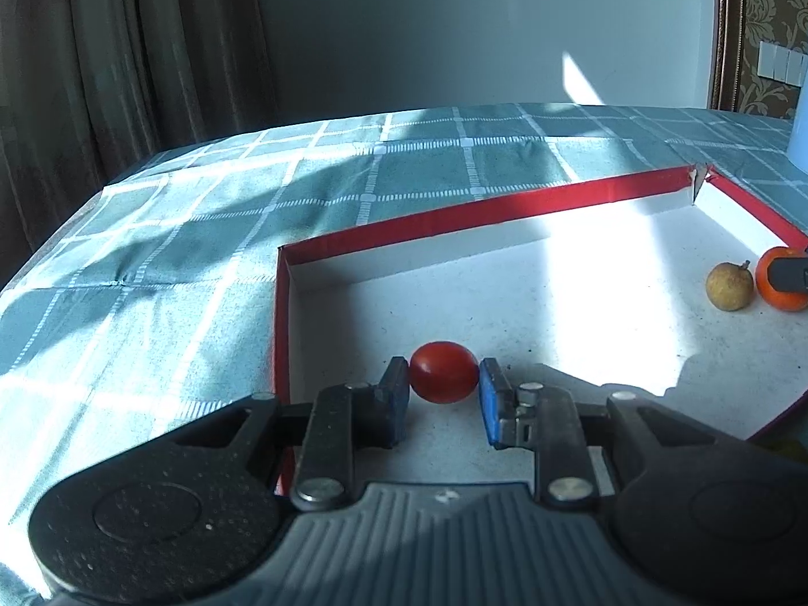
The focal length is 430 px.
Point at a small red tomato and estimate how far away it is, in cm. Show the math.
Position in the image: (444, 372)
Opposite edges: (444, 341), (444, 404)
Size in the image = 404 - 341 = 63 px
Physical size ≈ 2.4 cm
Distance = focal length · physical size / size in the image = 430 · 2.4 / 63 = 16.4 cm
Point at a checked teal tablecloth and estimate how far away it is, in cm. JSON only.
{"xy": [229, 221], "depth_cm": 33.6}
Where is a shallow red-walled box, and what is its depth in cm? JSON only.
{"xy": [487, 207], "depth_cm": 26.3}
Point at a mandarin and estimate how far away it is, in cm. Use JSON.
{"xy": [771, 296], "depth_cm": 20.1}
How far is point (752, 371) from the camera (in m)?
0.176
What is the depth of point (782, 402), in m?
0.157
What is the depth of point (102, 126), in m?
0.603
